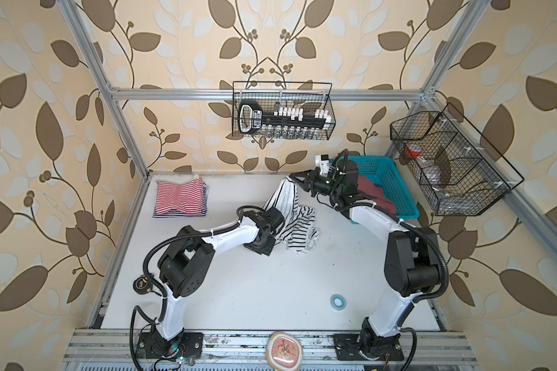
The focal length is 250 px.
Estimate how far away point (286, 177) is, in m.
0.87
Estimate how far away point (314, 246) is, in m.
0.96
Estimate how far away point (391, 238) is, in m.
0.51
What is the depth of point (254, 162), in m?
1.22
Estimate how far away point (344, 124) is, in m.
1.05
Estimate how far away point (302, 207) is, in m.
1.04
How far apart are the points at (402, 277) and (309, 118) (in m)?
0.56
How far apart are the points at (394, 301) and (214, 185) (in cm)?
85.3
